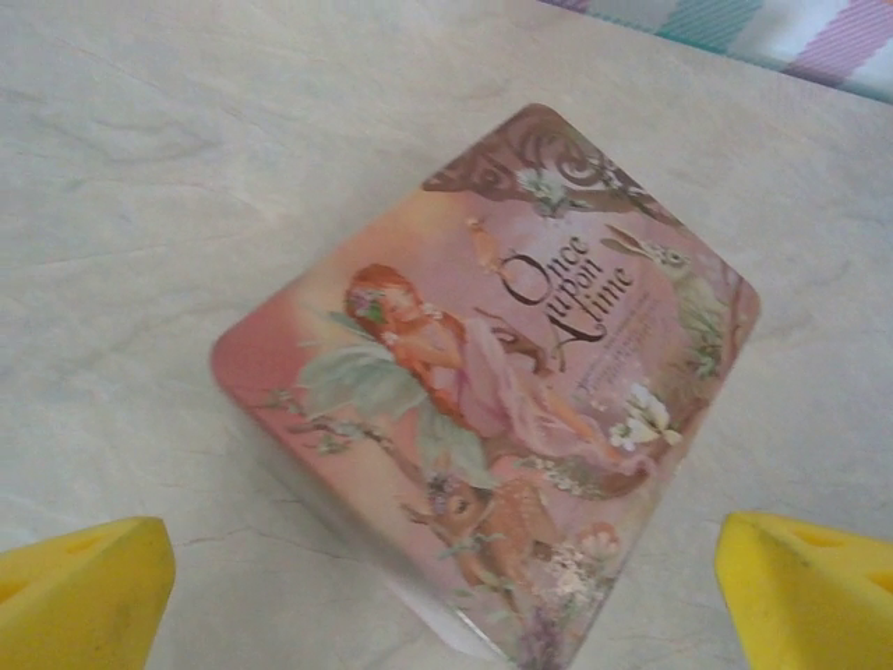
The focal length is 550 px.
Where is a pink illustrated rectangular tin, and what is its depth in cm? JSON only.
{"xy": [497, 369], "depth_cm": 23.9}
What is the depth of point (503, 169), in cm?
28.8
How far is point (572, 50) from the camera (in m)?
0.496
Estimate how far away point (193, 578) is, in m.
0.246
